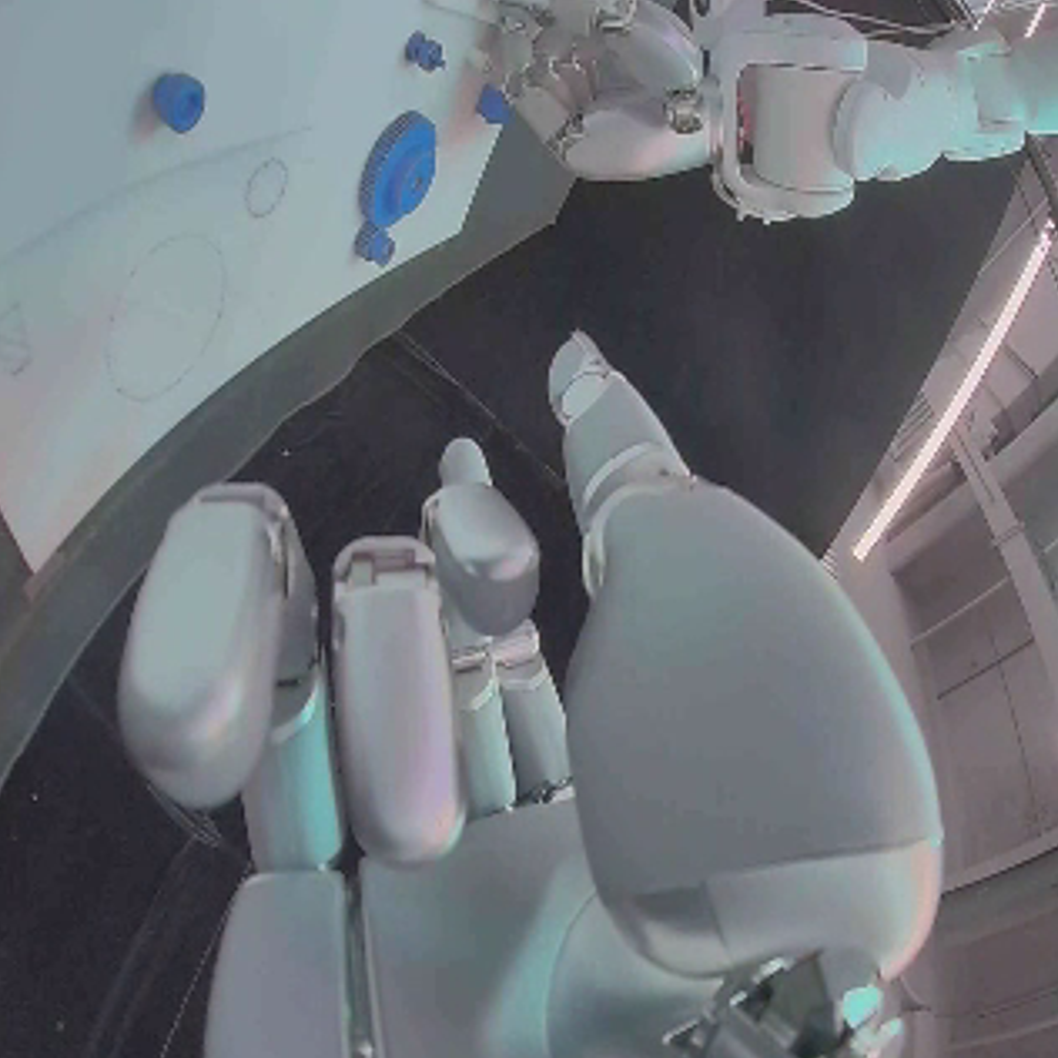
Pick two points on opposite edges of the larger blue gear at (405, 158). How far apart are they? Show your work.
True size ≈ 5.8 cm
Edges: (374, 221), (425, 119)
Size in the image = √((425 − 374)² + (221 − 119)²) = 114 px
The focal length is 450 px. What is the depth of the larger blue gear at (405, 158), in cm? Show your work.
Distance = focal length × true size ÷ size in the image = 450 × 5.8 ÷ 114 = 22.9 cm
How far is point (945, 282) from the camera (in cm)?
102.8
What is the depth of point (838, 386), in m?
1.10
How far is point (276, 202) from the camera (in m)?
0.15
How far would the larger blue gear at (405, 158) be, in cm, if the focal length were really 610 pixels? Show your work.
Distance = focal length × true size ÷ size in the image = 610 × 5.8 ÷ 114 = 31.0 cm
